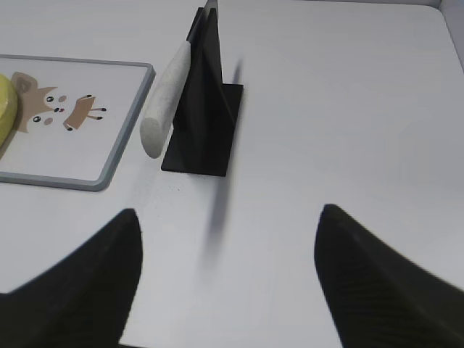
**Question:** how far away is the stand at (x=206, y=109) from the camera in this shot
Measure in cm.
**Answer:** 41.6 cm

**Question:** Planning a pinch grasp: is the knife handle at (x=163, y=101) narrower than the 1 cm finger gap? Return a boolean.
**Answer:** false

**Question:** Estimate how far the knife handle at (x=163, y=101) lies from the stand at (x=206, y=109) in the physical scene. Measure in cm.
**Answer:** 13.4 cm

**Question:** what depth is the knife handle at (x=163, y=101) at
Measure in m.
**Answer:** 0.285 m

